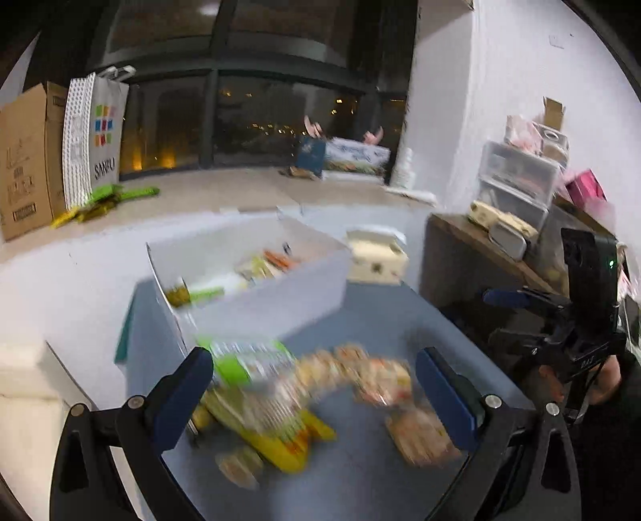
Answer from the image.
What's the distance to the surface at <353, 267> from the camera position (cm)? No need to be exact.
50
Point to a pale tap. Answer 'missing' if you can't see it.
missing
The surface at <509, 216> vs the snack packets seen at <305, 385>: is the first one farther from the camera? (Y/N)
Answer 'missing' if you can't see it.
Y
